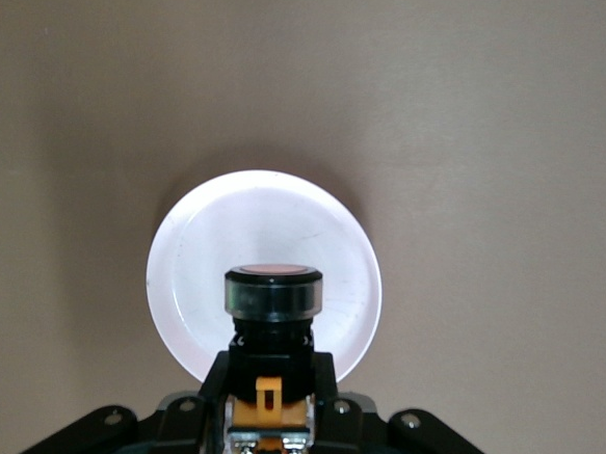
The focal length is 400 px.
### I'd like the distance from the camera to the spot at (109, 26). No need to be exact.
31 cm.

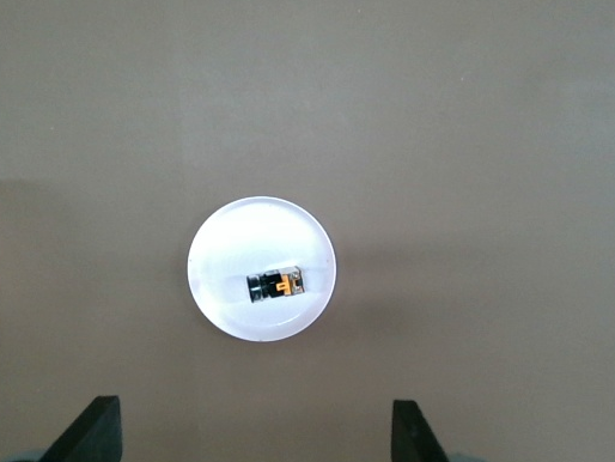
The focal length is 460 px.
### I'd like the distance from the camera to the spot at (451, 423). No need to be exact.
63 cm.

